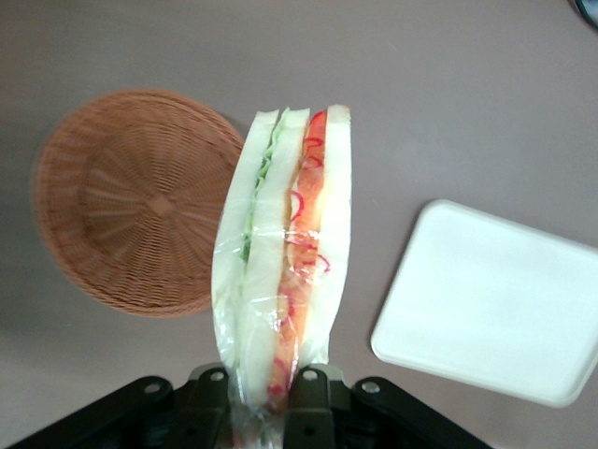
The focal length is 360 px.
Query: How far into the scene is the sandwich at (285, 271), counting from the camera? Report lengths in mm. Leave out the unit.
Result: 133
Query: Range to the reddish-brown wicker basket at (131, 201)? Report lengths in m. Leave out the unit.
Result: 0.497
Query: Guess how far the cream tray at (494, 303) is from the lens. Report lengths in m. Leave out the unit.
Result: 0.573
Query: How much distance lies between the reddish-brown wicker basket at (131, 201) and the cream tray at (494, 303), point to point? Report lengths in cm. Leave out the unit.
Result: 56.9
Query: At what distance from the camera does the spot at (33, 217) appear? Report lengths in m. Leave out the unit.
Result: 0.508
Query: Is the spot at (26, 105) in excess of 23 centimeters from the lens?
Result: yes
